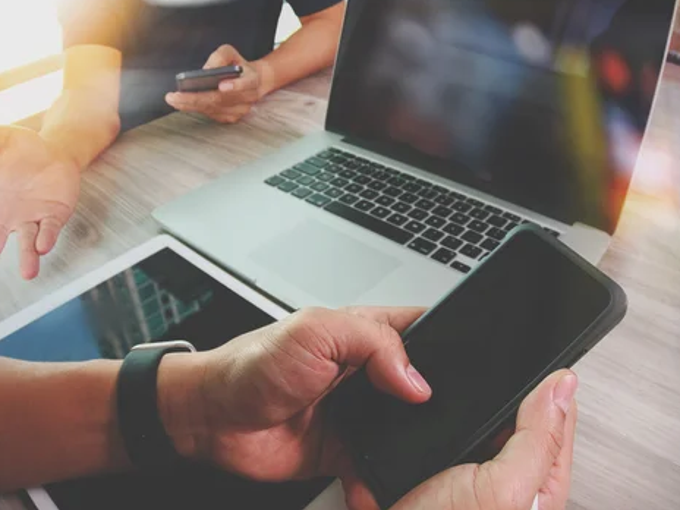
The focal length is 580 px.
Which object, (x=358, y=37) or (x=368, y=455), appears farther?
(x=358, y=37)

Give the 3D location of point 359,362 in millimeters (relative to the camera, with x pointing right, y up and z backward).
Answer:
(15, -80, -435)

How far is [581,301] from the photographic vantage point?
400 mm

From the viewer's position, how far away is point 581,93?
0.60m

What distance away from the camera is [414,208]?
2.13ft

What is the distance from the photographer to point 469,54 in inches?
26.5

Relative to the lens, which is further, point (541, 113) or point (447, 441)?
point (541, 113)

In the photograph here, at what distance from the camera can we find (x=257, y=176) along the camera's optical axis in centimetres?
72

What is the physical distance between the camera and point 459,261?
0.57m

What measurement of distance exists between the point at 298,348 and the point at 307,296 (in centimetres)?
14

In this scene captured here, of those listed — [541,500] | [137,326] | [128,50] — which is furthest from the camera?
[128,50]

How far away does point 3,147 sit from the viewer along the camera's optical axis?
763 millimetres

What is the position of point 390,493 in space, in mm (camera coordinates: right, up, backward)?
(33, -156, -384)

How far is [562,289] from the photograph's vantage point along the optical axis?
0.41 metres

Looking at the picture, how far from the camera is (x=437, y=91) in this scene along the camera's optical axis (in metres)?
0.70

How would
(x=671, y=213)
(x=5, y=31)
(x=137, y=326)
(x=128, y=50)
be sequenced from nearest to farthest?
(x=137, y=326) → (x=671, y=213) → (x=5, y=31) → (x=128, y=50)

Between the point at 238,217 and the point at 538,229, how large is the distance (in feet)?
1.12

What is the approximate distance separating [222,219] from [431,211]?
0.24 meters

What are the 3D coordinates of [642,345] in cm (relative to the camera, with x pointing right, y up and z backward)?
(26, -8, -51)

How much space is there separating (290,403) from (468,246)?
252mm

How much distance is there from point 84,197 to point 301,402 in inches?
17.7

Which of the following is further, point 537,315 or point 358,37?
point 358,37

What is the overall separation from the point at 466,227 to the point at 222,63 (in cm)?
54
